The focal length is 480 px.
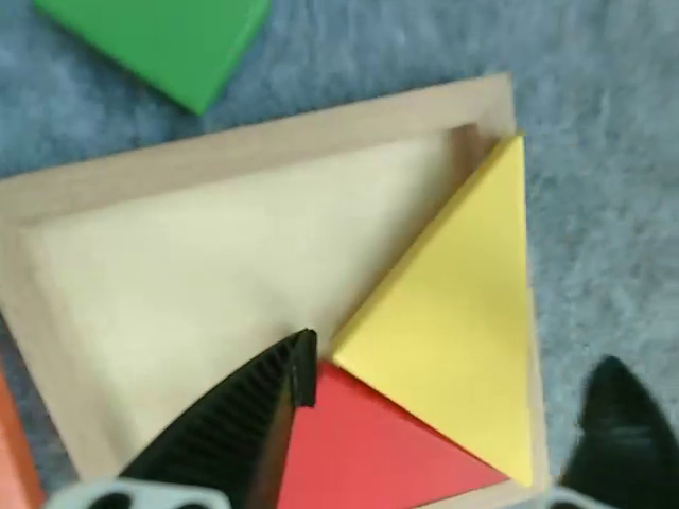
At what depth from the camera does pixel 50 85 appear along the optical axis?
0.331ft

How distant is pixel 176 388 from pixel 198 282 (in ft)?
0.09

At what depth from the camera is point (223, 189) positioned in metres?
0.11

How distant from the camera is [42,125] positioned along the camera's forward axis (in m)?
0.10

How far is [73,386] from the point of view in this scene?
110 mm

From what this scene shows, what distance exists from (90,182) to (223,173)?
0.03 m

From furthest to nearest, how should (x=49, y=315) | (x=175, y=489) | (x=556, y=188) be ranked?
(x=556, y=188), (x=49, y=315), (x=175, y=489)

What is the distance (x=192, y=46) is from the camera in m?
0.10

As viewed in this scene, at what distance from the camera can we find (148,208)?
108 millimetres

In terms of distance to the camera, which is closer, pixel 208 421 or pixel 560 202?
pixel 208 421

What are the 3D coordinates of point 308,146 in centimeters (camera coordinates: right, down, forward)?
(-0.9, -2.4, 10.5)

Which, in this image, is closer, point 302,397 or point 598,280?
point 302,397

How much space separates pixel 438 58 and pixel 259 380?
0.08m

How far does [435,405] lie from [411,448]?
1.6 cm

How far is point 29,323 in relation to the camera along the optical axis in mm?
104

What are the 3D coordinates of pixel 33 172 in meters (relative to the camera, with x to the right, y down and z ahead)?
(-0.064, -0.017, 0.097)

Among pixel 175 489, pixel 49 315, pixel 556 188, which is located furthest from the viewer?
pixel 556 188

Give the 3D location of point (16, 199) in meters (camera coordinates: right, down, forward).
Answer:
(-0.068, -0.011, 0.097)

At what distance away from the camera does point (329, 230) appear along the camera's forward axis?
0.384ft

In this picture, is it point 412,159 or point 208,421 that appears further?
point 412,159

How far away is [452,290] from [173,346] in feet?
0.23

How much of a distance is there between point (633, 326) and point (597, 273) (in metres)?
0.02

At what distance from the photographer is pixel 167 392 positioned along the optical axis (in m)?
0.12
